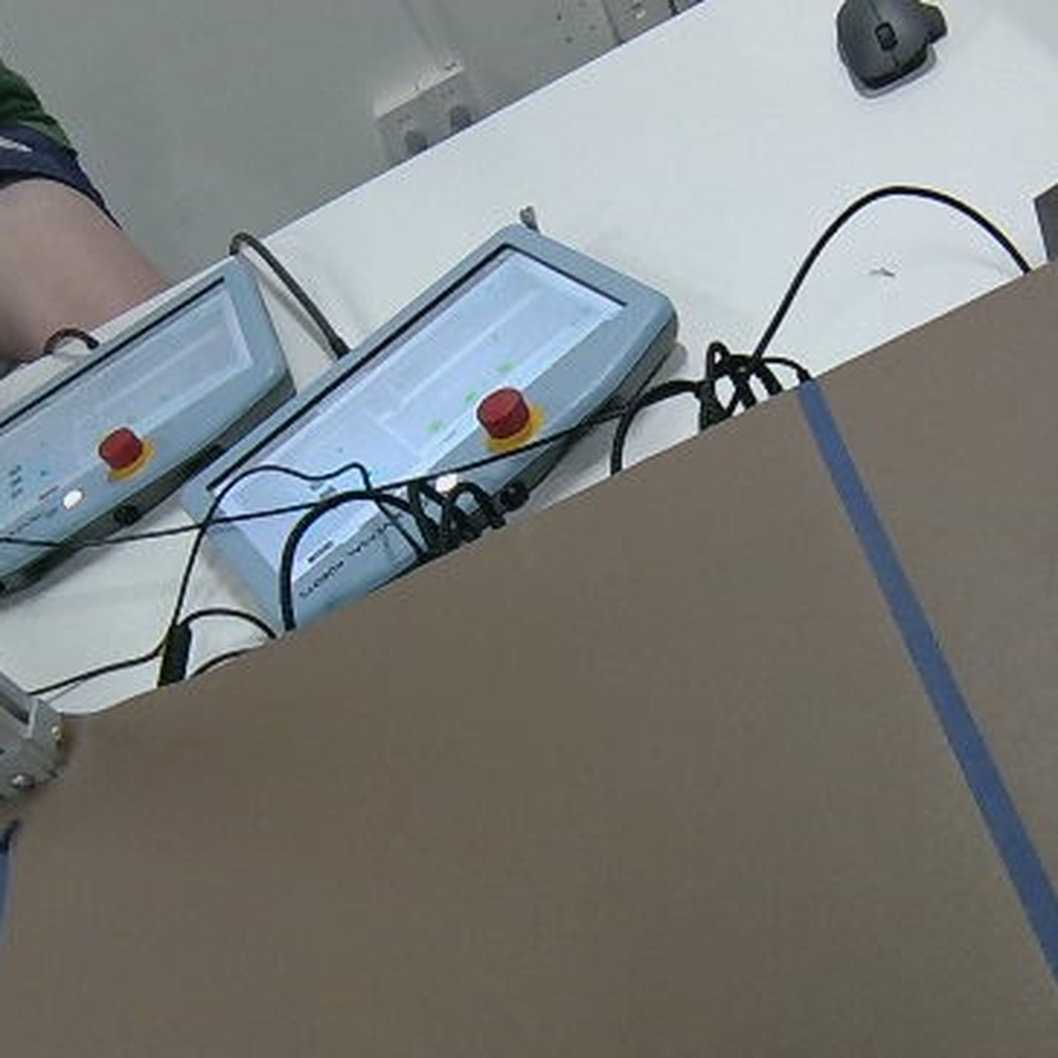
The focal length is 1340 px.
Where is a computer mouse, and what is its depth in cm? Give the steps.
Location: (870, 42)
Opposite edges: (838, 43), (931, 43)
Apparent size = 931 - 838 = 93 px
True size ≈ 6.5 cm
Distance = focal length · true size / apparent size = 1340 · 6.5 / 93 = 93.7 cm
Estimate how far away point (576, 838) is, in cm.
46.3
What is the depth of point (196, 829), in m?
0.548
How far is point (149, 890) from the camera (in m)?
0.535
